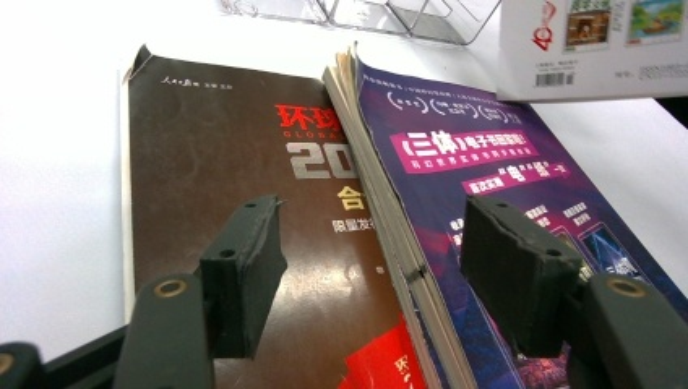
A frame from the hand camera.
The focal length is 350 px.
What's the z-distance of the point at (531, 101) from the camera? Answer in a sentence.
It's roughly 0.261 m from the lens.
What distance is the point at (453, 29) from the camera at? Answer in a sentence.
Its depth is about 0.355 m.
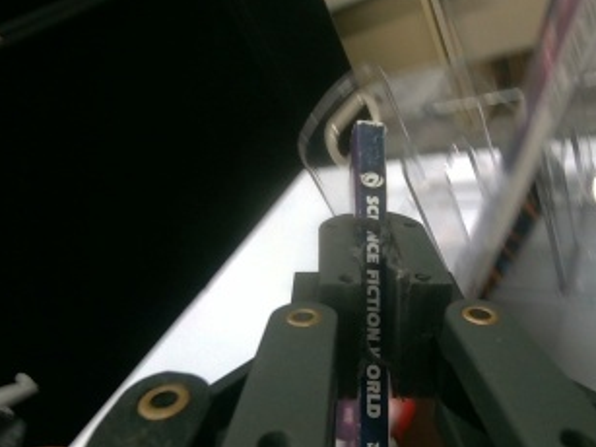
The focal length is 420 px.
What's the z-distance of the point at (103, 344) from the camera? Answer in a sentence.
It's roughly 1.281 m from the lens.
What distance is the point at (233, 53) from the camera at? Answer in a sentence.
Its depth is about 1.483 m.
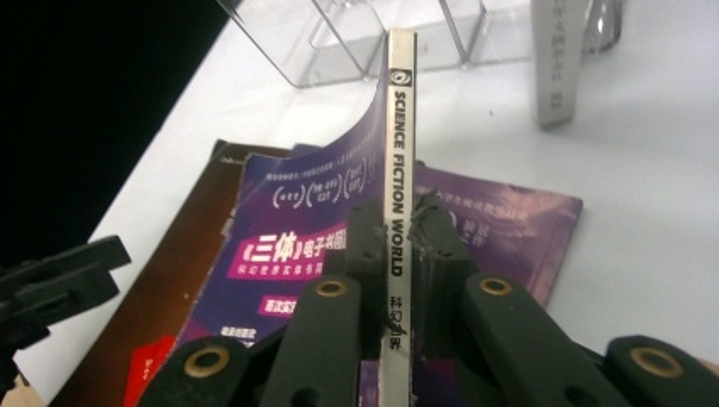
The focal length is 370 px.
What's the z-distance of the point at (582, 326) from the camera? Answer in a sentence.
It's roughly 0.137 m from the lens.
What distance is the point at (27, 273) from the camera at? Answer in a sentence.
Its depth is about 0.240 m.
